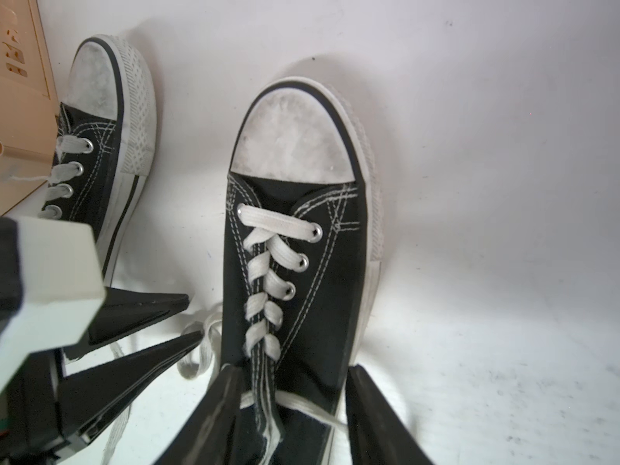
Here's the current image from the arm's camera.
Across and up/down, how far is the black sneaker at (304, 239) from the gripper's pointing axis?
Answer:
0.7 cm right, 3.0 cm up.
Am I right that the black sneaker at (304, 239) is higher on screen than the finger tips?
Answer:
Yes.
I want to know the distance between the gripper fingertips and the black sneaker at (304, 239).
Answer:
5.5 cm.
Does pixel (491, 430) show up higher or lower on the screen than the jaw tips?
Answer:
Lower.
